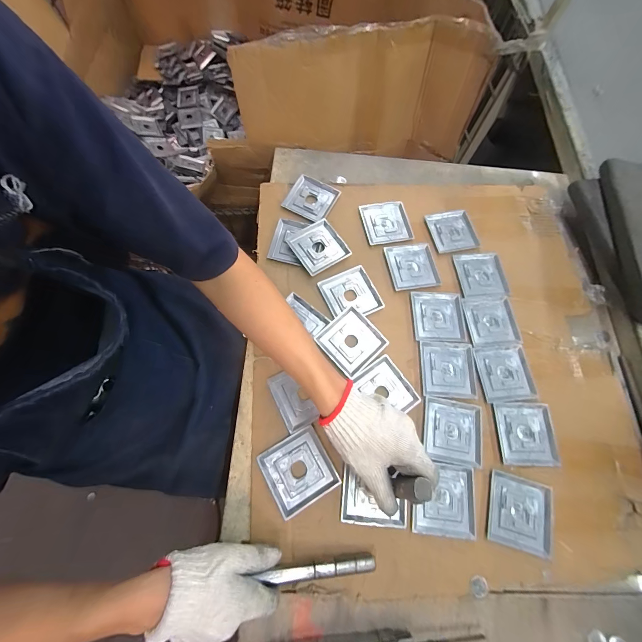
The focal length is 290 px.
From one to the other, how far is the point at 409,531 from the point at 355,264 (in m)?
0.419

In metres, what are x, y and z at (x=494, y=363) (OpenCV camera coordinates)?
(0.292, 0.072, 0.487)

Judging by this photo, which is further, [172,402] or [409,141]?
[409,141]

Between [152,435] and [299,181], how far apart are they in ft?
1.723

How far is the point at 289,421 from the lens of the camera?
0.433 meters

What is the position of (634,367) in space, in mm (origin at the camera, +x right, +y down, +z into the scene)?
(531, 79, 490)

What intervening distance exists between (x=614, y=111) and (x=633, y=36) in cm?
23.7

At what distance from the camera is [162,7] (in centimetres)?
136.2

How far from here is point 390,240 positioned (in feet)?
1.831

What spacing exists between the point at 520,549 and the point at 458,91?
0.859m

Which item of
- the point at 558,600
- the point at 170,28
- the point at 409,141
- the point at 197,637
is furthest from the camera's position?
the point at 170,28

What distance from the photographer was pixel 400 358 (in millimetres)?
476

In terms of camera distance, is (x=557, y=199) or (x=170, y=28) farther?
(x=170, y=28)

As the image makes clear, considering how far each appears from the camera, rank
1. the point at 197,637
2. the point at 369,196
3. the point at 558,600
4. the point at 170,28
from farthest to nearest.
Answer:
the point at 170,28
the point at 369,196
the point at 558,600
the point at 197,637

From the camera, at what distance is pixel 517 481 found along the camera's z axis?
428 mm

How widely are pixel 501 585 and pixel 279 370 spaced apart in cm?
42.0

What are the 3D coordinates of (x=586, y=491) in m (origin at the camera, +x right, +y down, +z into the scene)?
(0.400, 0.257, 0.434)

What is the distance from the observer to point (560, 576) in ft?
1.292

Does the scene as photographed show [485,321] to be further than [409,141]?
No

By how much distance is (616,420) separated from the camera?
0.468 meters

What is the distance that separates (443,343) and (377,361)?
0.121m

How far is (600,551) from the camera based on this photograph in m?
0.408

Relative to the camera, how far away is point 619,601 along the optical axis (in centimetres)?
39.4
